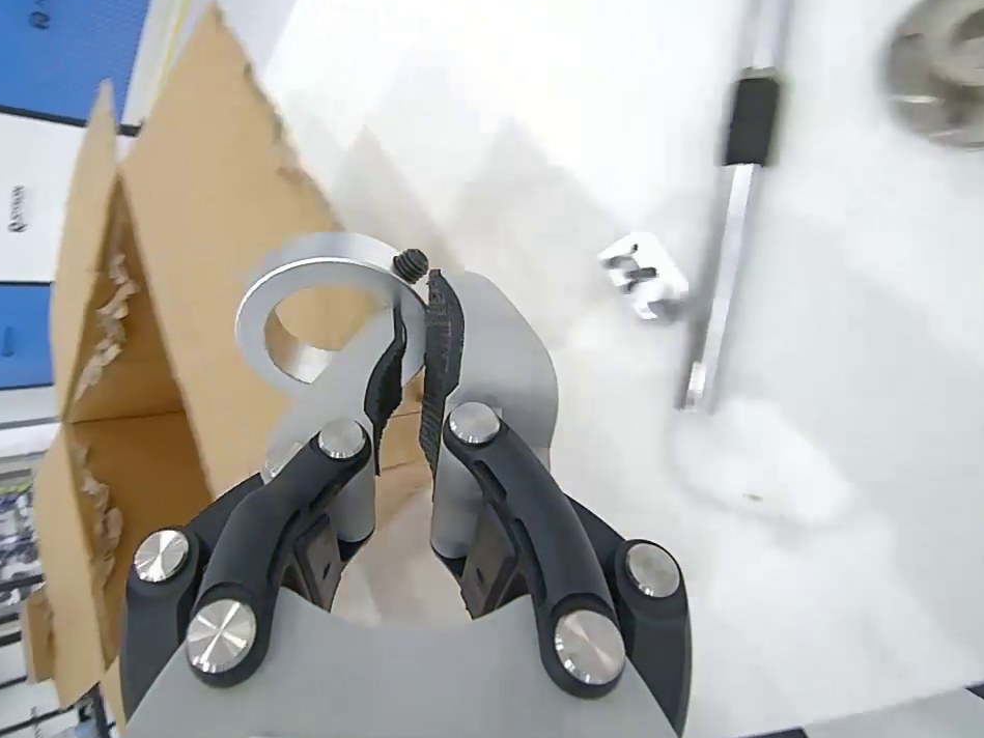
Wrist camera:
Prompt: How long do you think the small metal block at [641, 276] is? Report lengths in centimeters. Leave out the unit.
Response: 4.5

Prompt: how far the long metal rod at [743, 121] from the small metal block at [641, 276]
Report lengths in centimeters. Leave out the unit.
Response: 7.6

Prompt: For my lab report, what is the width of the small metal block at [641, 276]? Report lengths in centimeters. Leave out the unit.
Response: 2.6

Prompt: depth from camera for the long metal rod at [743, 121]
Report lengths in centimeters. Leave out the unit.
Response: 18.2

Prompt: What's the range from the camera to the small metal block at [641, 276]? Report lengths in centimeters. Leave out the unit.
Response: 22.8

